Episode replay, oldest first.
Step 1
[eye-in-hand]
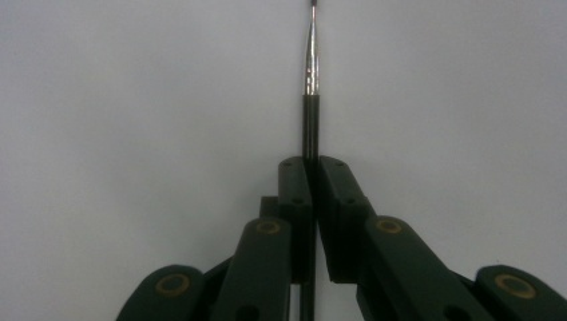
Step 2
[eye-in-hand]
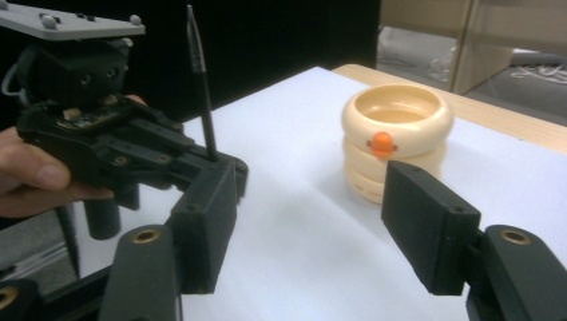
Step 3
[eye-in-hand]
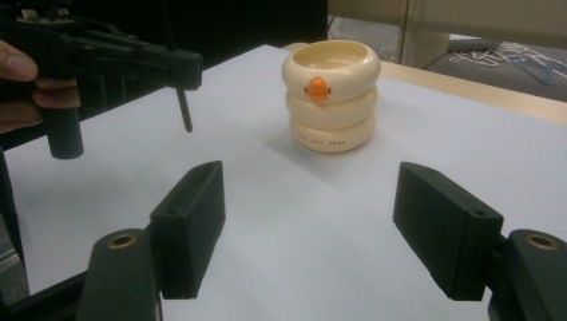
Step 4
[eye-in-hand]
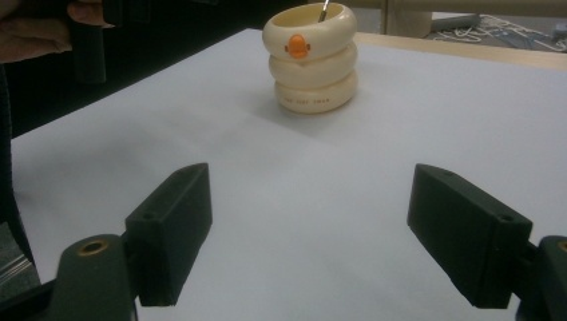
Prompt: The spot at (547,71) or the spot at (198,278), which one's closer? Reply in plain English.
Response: The spot at (198,278), I think.

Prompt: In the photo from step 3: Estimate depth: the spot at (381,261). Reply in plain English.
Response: It's roughly 22.5 cm from the lens.

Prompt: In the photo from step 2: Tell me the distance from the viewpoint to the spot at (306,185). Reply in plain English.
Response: I'd say 34.8 cm.

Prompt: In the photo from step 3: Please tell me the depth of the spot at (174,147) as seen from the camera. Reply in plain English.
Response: It's about 37.8 cm away.

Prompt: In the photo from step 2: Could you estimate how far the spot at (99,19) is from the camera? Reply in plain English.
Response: Roughly 18.1 cm from the viewpoint.

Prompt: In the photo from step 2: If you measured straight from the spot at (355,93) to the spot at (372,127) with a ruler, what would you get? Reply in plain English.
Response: Just about 27.2 cm.

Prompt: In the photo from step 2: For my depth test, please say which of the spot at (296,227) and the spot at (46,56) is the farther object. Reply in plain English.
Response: The spot at (296,227) is the more distant one.

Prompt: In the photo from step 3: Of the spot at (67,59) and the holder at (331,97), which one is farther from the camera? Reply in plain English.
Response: Farther: the holder at (331,97)

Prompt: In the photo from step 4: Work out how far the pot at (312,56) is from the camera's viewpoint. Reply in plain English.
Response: About 29.0 cm from the camera.

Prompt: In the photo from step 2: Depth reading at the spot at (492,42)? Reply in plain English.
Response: Depth: 133.3 cm.

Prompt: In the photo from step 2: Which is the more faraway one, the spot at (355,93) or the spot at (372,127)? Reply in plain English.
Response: The spot at (355,93) is the farther one.

